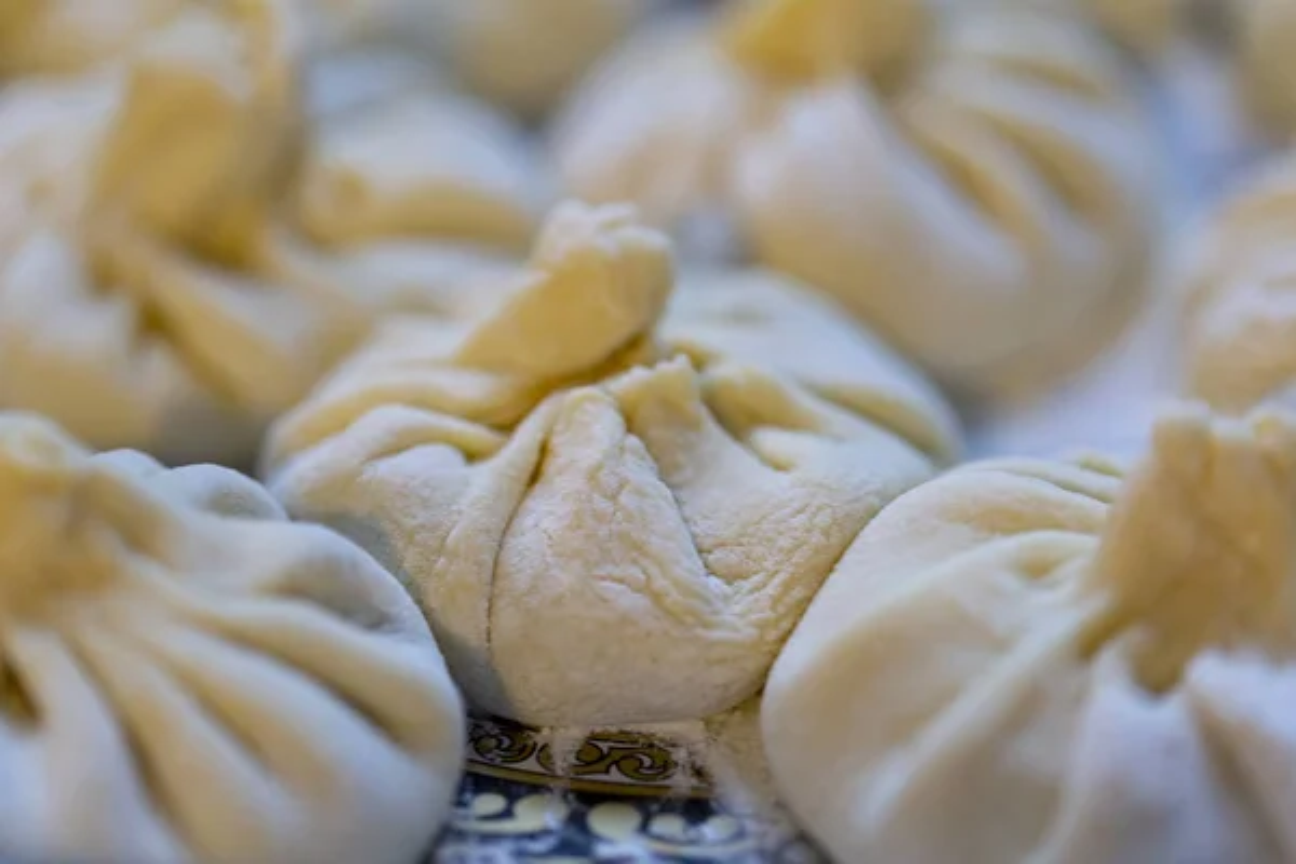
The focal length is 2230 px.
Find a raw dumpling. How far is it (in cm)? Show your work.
Position in the image: (610, 471)
Endpoints: (279, 497), (953, 446)
Span in the image = √((953 − 279)² + (497 − 446)²) = 676 px
True span ≈ 7.2 cm
Distance = focal length × true span ÷ span in the image = 2230 × 7.2 ÷ 676 = 23.8 cm
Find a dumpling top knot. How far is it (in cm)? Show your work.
Position in the image: (577, 297)
Endpoints: (484, 370), (657, 232)
Span in the image = √((657 − 484)² + (370 − 232)²) = 221 px
True span ≈ 2.4 cm
Distance = focal length × true span ÷ span in the image = 2230 × 2.4 ÷ 221 = 24.2 cm
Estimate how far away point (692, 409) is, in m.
0.243
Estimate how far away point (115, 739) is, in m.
0.201
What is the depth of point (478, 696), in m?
0.231
